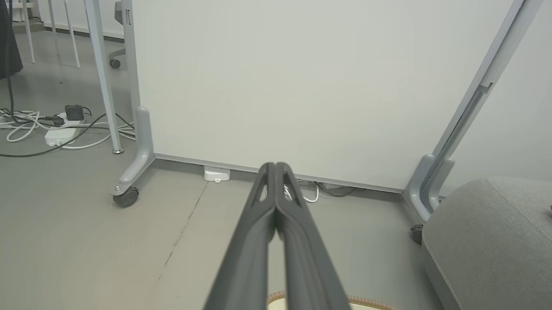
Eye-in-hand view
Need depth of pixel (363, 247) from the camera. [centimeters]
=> 72.3 cm.
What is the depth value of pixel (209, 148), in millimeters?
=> 820 mm.
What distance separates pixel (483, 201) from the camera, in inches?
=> 19.1 in.
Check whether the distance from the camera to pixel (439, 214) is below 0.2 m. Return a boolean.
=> False
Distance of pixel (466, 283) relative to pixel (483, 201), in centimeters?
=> 17.5 cm.
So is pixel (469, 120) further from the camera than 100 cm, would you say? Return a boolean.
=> False
